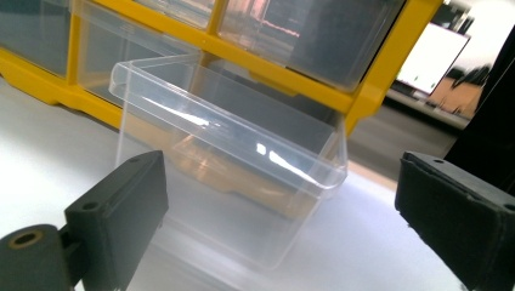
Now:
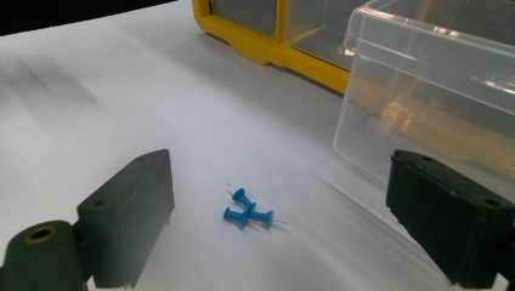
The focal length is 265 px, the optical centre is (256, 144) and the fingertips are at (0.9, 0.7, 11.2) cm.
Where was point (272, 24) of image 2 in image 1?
[64, 65]
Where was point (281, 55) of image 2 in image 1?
[72, 96]
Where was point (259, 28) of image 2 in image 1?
[49, 66]
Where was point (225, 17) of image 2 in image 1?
[3, 47]
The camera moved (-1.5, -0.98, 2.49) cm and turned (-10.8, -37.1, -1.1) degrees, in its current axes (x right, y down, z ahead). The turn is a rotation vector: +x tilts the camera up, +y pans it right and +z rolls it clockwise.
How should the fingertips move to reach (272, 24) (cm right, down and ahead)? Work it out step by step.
Same point in image 1: (64, 65)
Lens distortion: small, but the point shifts too little to triangulate reliably
Estimated depth ~ 26.3 cm
Right of the camera = (x - centre x) * depth / focal length = (272 - 256) * 26.3 / 265 = 1.6 cm
Down from the camera = (y - centre y) * depth / focal length = (24 - 144) * 26.3 / 265 = -11.9 cm
From the fingertips = (right, down, depth) - fingertips = (1.6, -11.9, 26.3) - (0.9, 0.7, 11.2) = (0.7, -12.6, 15.1) cm
Is that point where the fingertips would close? no
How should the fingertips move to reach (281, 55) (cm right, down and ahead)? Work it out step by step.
Same point in image 1: (72, 96)
Lens distortion: small, but the point shifts too little to triangulate reliably
Estimated depth ~ 25.4 cm
Right of the camera ~ 2.3 cm
Down from the camera ~ -8.7 cm
From the fingertips = (right, down, depth) - fingertips = (2.3, -8.7, 25.4) - (0.9, 0.7, 11.2) = (1.4, -9.4, 14.2) cm
Is that point where the fingertips would close? no
